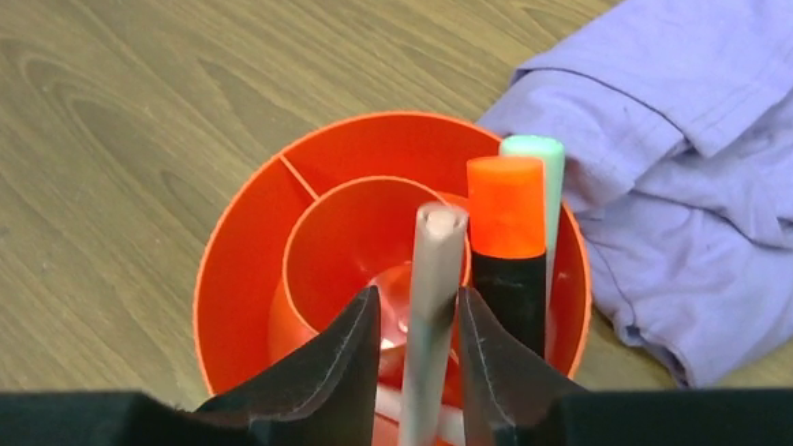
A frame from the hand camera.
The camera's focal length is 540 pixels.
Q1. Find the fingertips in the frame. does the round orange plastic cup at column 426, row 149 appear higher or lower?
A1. In the frame, the round orange plastic cup at column 426, row 149 appears higher than the fingertips.

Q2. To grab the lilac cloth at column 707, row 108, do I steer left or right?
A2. right

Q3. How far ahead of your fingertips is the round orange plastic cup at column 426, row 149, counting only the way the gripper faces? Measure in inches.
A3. I'd say 3.9 in.

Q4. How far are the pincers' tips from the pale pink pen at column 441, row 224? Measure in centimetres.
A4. 2.8 cm away.

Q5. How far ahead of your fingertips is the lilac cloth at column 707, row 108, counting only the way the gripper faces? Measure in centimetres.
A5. Close to 14.3 cm.

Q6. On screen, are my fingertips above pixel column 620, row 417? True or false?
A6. True.

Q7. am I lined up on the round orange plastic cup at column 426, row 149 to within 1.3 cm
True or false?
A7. false

